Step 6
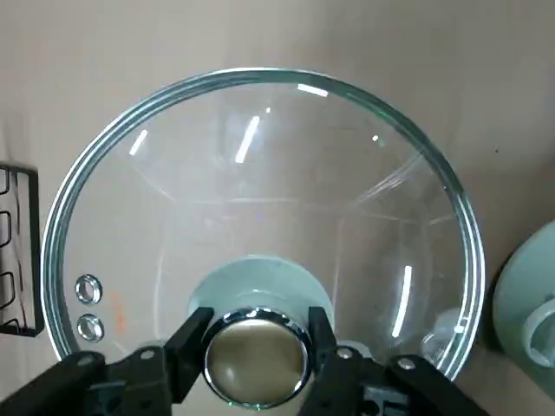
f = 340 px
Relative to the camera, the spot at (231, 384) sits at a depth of 12.9 cm.
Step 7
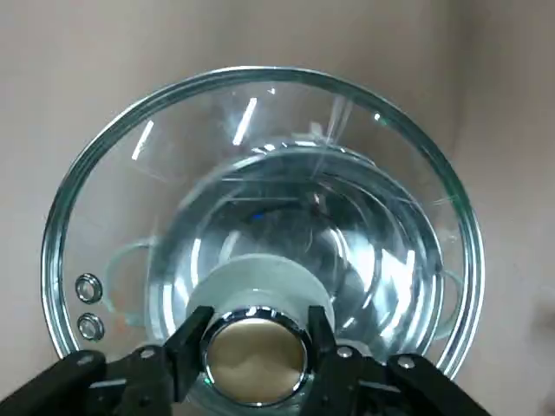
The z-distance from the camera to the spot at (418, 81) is 37.9 cm.
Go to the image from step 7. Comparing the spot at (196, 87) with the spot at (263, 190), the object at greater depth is the spot at (263, 190).
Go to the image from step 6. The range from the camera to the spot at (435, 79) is 36.7 cm.
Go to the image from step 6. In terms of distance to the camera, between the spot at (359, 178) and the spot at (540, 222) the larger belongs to the spot at (540, 222).
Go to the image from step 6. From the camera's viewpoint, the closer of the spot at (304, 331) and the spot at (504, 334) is the spot at (304, 331).
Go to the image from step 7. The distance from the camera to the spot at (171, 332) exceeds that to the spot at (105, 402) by 12.6 cm.
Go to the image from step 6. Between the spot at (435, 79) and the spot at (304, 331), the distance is 34.7 cm.
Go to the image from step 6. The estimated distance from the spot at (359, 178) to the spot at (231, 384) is 26.4 cm.
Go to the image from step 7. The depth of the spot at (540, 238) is 43.2 cm.
